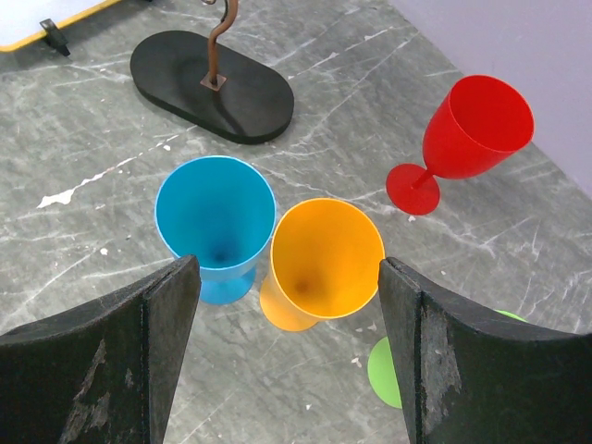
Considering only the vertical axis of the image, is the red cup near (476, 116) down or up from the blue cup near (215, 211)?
Up
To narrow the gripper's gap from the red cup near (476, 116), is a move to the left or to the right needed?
Right
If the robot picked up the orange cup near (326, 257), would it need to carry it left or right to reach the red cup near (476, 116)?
Right
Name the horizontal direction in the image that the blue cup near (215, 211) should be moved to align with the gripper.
Right
